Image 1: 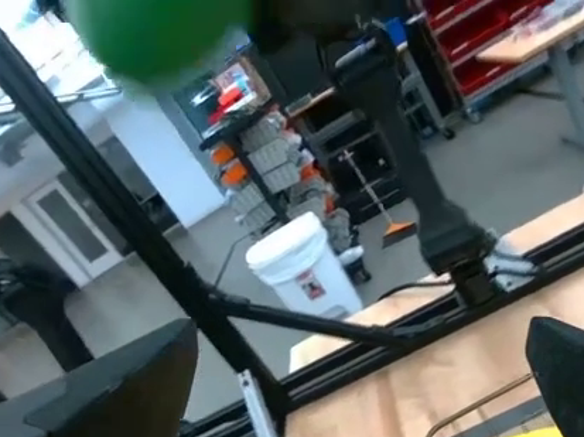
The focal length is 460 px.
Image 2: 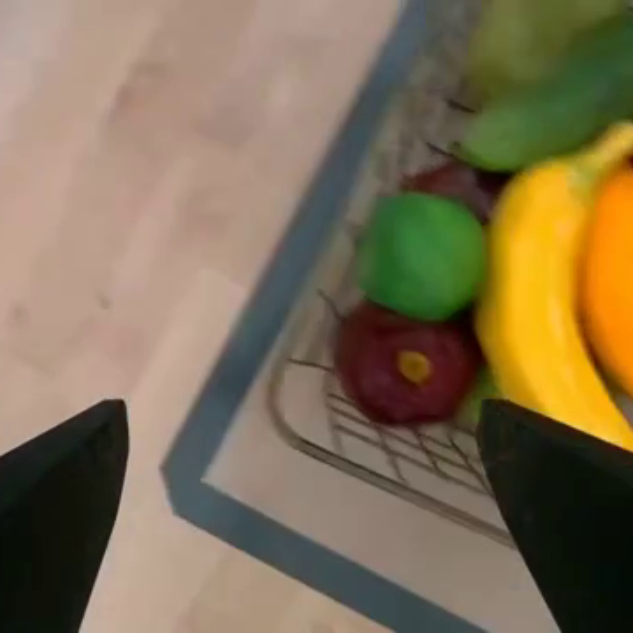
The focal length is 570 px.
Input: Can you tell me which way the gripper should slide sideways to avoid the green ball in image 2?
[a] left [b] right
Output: a
